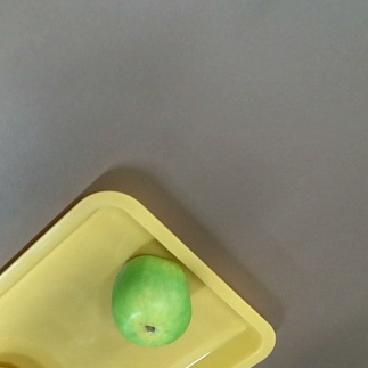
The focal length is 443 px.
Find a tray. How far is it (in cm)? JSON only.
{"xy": [58, 314], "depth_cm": 47.4}
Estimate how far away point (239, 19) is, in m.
0.336
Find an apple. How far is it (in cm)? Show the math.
Pixel: (152, 300)
Edges: (152, 255), (152, 346)
Span in pixels = 346 - 255 = 91 px
True span: about 8.4 cm
Distance = focal length * true span / span in pixels = 443 * 8.4 / 91 = 40.9 cm
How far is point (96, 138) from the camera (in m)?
0.380
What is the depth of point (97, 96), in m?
0.363
